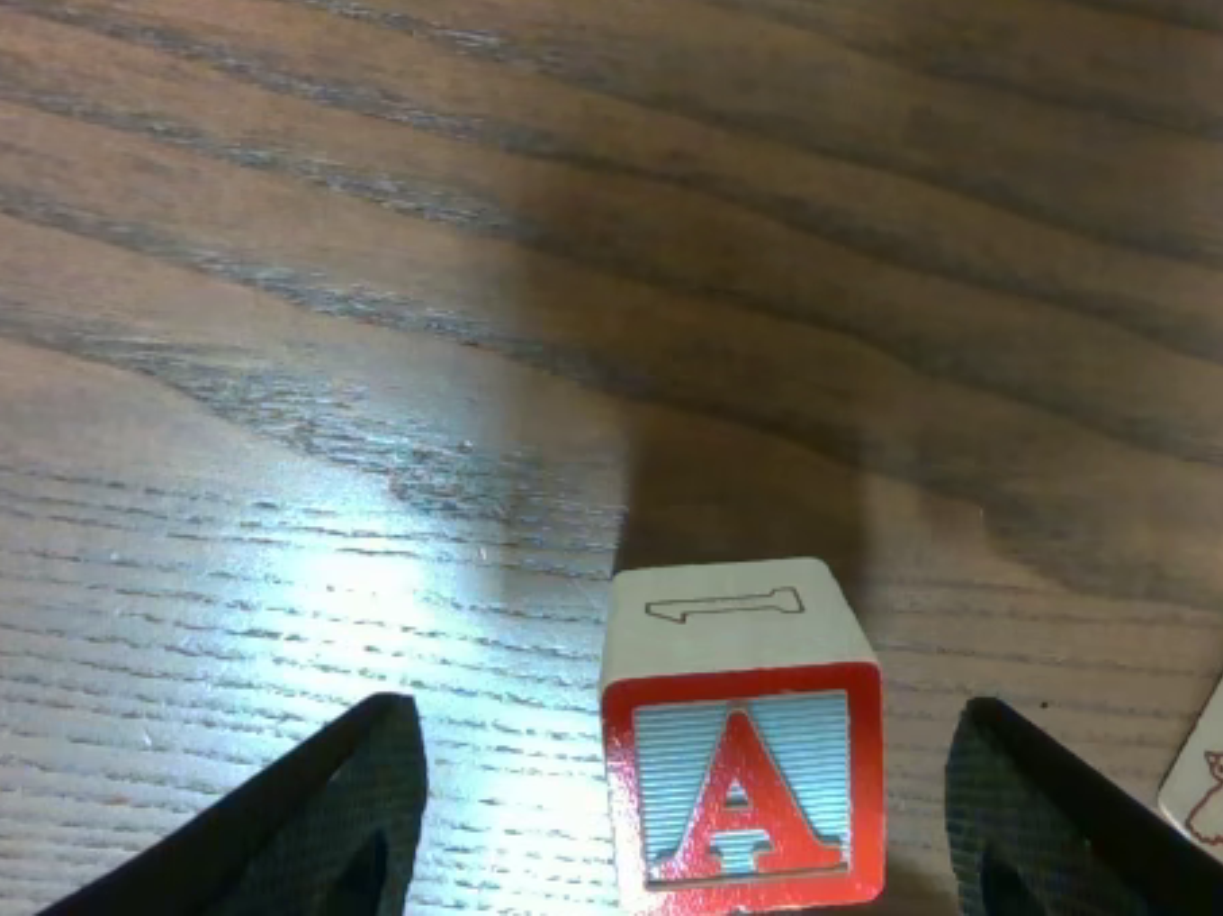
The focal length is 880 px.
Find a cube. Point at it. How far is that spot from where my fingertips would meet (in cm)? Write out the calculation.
Where the fingertips would meet: pixel (670, 741), depth ≈ 9.5 cm
Cube: pixel (741, 676), depth ≈ 8.9 cm
Ahead = object depth - fingertip depth = 8.9 - 9.5 = -0.6 cm
Right of the fingertips ≈ 0.7 cm
Down from the fingertips ≈ -0.9 cm
Total distance = √(ahead² + right² + down²) = √((-0.6)² + 0.7² + (-0.9)²) = 1.3 cm
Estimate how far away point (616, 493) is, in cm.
11.7
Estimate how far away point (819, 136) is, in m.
0.11
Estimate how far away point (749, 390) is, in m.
0.11
